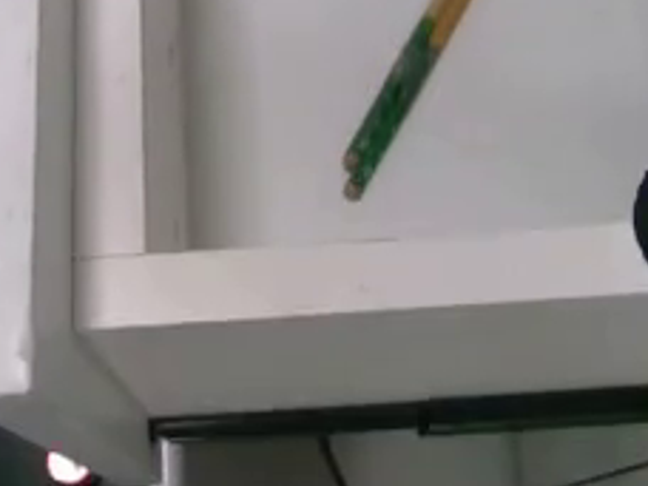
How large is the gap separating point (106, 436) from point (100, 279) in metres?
0.063

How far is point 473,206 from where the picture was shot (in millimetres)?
362

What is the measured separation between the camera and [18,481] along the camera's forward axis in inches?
20.18

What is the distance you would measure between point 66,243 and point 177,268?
0.029 m

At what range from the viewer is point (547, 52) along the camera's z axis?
0.388 meters

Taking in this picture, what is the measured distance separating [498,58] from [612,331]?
150 mm

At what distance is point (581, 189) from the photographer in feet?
1.200

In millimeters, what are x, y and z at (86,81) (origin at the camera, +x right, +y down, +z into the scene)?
(-65, -45, 249)

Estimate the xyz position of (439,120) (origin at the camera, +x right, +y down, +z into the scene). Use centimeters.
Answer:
(4.5, -5.0, 37.9)

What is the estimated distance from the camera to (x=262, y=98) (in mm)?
388

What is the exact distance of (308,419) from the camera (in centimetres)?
36.8

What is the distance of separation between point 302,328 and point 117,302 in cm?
4.9

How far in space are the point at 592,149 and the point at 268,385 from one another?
159 mm

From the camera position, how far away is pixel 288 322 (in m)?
0.241

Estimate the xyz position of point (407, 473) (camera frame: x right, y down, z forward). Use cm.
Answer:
(6.2, 17.4, 72.4)

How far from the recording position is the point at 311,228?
0.371 m

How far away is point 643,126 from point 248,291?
210 millimetres

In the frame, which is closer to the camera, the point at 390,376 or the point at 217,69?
the point at 390,376

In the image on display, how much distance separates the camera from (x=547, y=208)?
36.1 cm
